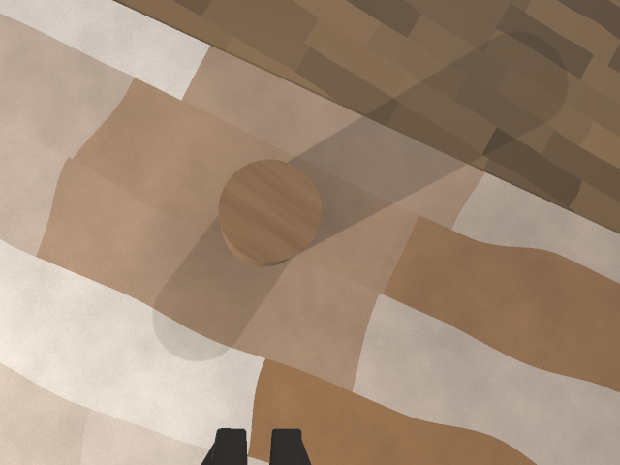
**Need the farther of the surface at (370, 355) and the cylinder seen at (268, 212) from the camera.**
the surface at (370, 355)

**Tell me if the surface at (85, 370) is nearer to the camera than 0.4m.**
yes

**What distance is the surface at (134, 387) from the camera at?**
around 0.290m

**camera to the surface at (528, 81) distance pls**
around 0.333m

